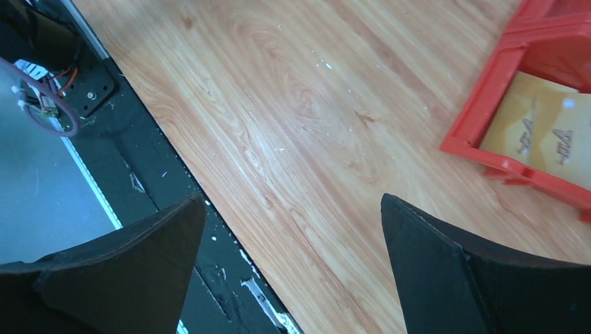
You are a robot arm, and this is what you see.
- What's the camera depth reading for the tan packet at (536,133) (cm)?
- 27.8 centimetres
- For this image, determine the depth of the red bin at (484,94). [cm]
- 26.7 centimetres
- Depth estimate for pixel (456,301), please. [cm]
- 7.9 centimetres
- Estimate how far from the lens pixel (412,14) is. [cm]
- 32.2 centimetres
